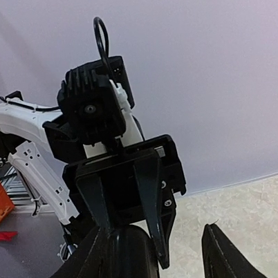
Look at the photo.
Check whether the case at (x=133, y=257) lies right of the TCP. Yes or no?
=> no
